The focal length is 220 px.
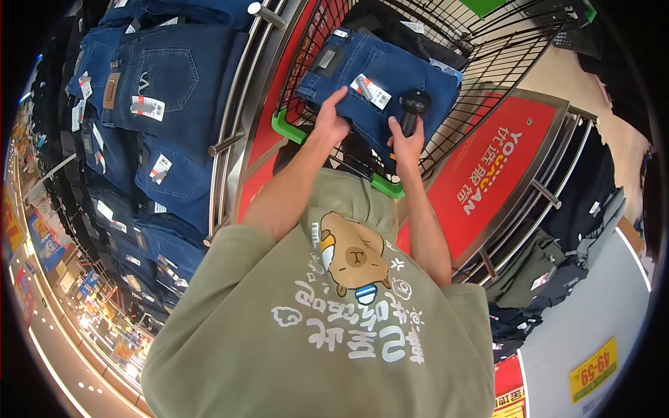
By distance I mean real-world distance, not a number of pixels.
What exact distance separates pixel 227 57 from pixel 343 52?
0.253m

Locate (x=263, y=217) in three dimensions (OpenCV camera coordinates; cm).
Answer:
(-10.1, 1.3, 30.1)

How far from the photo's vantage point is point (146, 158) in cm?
43.8

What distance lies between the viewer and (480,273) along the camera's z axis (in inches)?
21.77

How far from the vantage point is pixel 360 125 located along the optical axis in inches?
16.51

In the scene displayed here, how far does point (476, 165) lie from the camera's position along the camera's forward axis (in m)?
0.748

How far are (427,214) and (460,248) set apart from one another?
46.2cm

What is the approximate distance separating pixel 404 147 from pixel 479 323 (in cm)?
33.3

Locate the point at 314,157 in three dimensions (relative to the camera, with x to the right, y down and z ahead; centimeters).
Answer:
(-3.4, -9.1, 37.7)

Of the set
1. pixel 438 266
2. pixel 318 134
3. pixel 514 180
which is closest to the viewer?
pixel 438 266

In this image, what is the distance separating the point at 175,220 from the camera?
56.1 cm

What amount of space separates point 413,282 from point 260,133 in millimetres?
667

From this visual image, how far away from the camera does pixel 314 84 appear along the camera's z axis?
15.67 inches

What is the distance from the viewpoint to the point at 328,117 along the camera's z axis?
0.389 m

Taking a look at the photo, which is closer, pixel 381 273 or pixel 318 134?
pixel 381 273

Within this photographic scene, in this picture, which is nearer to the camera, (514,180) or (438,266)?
(438,266)

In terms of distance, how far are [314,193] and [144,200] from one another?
62.3cm

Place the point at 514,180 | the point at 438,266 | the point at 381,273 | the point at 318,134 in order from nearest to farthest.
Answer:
the point at 381,273 → the point at 438,266 → the point at 318,134 → the point at 514,180

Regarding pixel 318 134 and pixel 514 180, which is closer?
pixel 318 134

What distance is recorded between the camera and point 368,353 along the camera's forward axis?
0.553 feet

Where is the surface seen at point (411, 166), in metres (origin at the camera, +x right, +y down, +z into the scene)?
(0.147, -0.079, 0.382)

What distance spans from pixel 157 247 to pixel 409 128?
84.8 cm

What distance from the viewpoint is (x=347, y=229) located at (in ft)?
1.065
